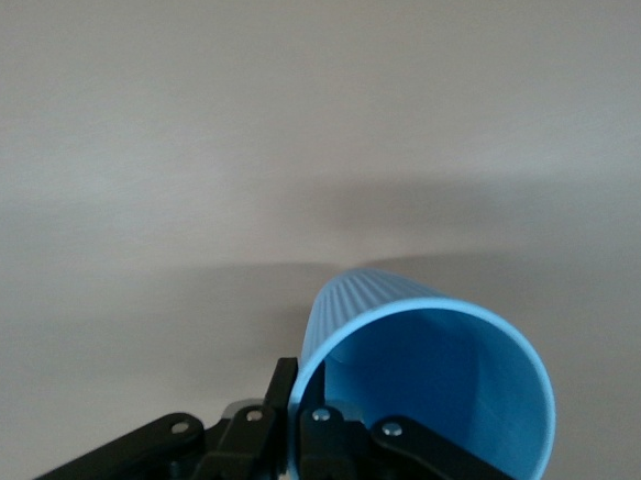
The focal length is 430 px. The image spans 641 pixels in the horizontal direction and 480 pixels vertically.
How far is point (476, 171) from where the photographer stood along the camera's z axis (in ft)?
0.811

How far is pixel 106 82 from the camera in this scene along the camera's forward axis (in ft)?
0.774

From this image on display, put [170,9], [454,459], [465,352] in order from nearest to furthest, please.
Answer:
[454,459]
[465,352]
[170,9]

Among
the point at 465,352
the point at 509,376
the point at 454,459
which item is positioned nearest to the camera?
the point at 454,459

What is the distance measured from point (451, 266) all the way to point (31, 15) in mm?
273

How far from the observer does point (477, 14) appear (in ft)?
0.781

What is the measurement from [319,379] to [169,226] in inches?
5.71

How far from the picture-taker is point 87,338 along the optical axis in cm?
25.1

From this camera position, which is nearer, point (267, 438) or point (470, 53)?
point (267, 438)

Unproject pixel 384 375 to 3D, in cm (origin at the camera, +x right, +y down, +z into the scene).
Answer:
(3.3, 6.9, 21.8)

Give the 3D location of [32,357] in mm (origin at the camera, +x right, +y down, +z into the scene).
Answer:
(-170, 69, 251)

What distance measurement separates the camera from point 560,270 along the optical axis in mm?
255

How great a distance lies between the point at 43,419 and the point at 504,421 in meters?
0.258

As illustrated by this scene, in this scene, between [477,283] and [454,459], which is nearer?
[454,459]

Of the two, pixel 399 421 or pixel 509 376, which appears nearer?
pixel 399 421

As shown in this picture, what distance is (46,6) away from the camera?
0.231 metres

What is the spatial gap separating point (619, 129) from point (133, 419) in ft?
1.107

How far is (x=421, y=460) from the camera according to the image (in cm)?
9.7

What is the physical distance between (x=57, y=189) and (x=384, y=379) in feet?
0.683

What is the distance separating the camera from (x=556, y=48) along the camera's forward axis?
0.241 metres

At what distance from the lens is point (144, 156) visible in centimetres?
24.1

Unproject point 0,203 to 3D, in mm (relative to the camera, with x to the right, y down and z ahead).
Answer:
(-181, -21, 241)

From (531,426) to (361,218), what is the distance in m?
0.142
